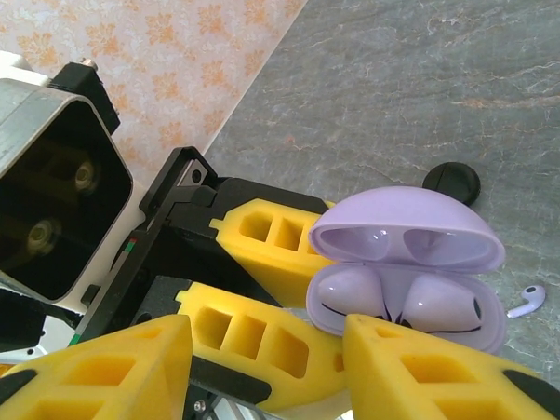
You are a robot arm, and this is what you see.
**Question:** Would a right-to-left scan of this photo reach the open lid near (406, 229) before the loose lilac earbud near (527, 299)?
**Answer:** no

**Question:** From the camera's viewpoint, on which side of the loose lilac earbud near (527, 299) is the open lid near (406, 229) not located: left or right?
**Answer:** right

